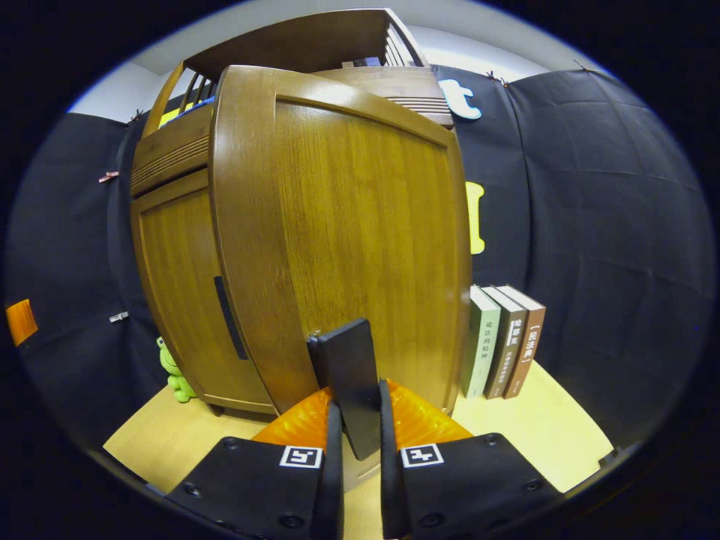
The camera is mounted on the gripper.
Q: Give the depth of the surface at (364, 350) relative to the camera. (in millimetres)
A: approx. 126 millimetres
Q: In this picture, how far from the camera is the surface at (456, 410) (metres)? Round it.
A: approx. 0.45 metres
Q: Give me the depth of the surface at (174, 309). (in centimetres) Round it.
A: approx. 34 centimetres
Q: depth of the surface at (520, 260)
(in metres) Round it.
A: approx. 0.91 metres
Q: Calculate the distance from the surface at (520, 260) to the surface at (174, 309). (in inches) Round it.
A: approx. 48 inches
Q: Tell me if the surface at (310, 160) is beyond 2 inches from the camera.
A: yes
